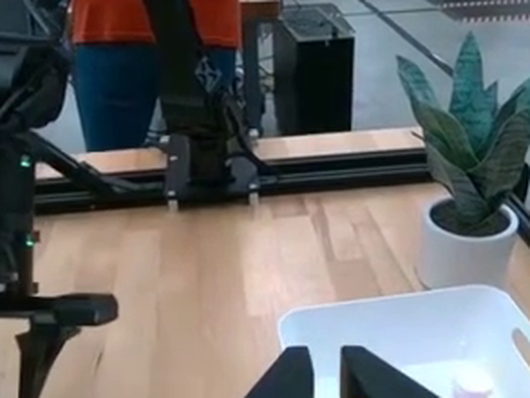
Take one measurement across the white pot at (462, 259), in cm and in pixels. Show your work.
Real size ≈ 9.0 cm
Edges: (419, 240), (511, 253)
Size in pixels = sqrt((511 - 419)^2 + (253 - 240)^2) = 93 px
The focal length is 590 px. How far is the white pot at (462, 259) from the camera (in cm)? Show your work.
Depth = focal length * real size / size in pixels = 590 * 9.0 / 93 = 57.1 cm
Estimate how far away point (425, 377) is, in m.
0.510
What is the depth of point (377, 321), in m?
0.492
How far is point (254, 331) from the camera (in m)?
0.576
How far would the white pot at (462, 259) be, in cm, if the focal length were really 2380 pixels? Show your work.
Depth = focal length * real size / size in pixels = 2380 * 9.0 / 93 = 230.3 cm
